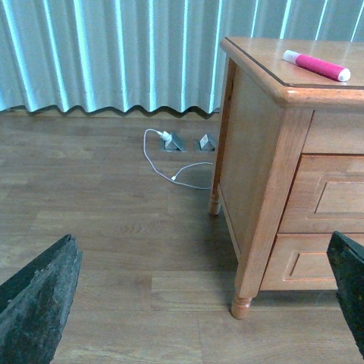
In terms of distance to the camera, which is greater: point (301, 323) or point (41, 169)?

point (41, 169)

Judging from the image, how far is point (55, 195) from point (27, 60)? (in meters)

0.879 meters

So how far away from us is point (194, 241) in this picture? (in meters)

0.877 meters

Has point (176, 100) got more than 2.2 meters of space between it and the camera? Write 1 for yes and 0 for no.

0

